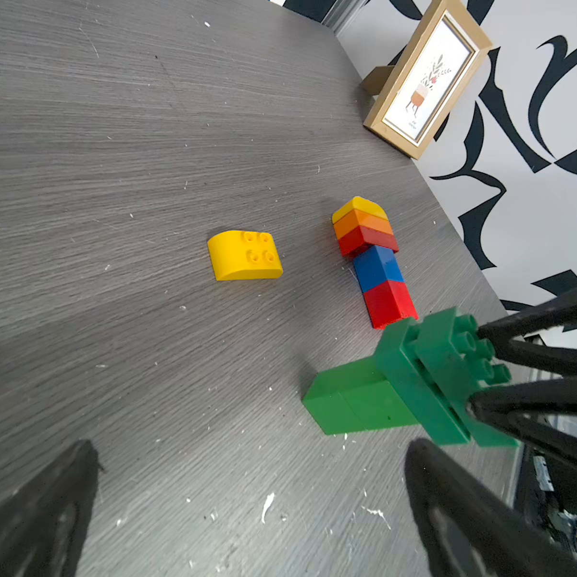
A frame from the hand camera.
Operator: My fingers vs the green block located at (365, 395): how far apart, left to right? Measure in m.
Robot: Best guess: 0.074 m right.
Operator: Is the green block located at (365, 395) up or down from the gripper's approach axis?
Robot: It's down in the gripper's frame.
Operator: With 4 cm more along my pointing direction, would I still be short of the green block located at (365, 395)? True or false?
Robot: true
